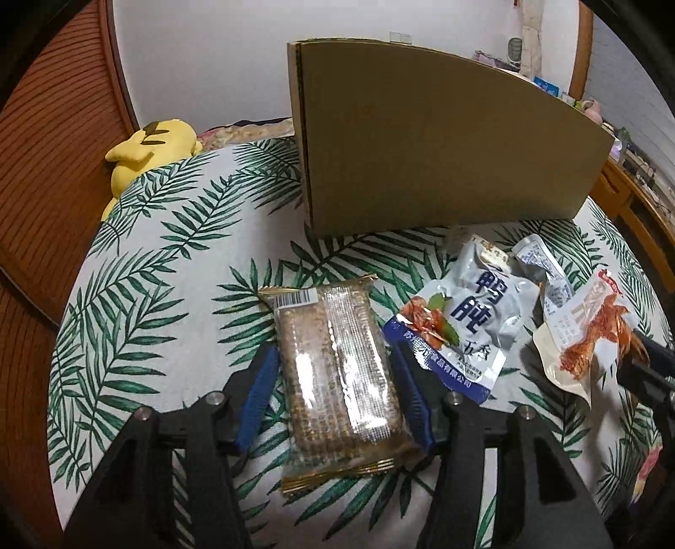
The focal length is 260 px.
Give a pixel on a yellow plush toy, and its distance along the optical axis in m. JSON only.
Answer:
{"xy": [147, 148], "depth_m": 0.556}

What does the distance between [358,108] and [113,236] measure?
0.248m

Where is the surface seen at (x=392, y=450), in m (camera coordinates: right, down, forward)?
(0.023, 0.069, 0.087)

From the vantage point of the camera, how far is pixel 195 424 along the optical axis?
0.200 ft

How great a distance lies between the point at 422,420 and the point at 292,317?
0.230 ft

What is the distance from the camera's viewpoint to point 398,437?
87mm

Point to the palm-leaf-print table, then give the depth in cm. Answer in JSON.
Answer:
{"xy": [168, 261], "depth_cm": 16.4}

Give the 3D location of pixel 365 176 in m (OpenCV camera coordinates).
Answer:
(0.017, -0.058, 0.137)

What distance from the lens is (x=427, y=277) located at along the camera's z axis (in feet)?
0.509

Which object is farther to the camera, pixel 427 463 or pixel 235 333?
pixel 235 333

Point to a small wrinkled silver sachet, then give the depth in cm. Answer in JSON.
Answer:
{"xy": [540, 267], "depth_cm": 13.6}

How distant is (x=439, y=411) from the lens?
7.1 centimetres

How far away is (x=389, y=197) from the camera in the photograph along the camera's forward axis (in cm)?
15.3

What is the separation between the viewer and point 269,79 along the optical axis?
1316 millimetres

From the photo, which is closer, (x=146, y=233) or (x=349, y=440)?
(x=349, y=440)

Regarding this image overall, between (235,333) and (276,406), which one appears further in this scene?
(235,333)

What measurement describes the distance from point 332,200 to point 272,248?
5.2cm

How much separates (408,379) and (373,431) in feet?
0.082

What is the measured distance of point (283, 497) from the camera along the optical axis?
0.274 feet

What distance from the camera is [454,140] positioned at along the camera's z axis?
0.121 metres

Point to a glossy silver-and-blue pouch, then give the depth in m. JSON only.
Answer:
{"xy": [464, 325], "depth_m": 0.121}
